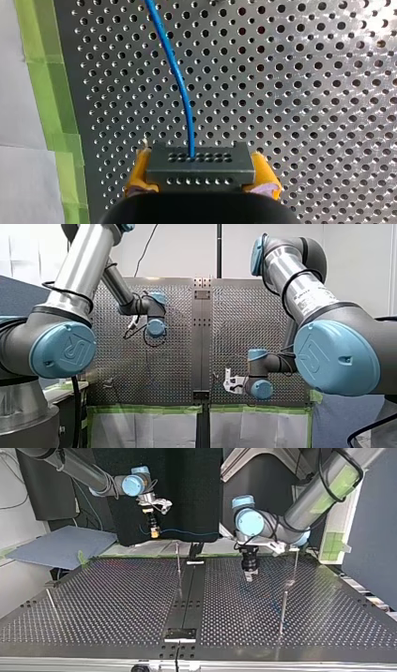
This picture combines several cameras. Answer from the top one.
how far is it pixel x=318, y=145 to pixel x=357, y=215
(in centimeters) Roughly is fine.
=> About 11 centimeters apart.
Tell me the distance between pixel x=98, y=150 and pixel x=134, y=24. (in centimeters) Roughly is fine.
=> I get 17 centimeters.
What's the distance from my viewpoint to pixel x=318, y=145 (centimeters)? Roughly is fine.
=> 35 centimeters.
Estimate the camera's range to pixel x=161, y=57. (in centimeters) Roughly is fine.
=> Roughly 35 centimeters.
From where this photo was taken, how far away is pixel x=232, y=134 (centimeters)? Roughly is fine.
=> Estimated at 36 centimeters.
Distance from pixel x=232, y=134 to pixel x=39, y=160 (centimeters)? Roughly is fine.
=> They're about 27 centimeters apart.
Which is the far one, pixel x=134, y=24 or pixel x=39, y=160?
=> Pixel x=39, y=160 sits farther back.
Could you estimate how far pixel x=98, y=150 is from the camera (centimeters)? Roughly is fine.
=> 40 centimeters, roughly.
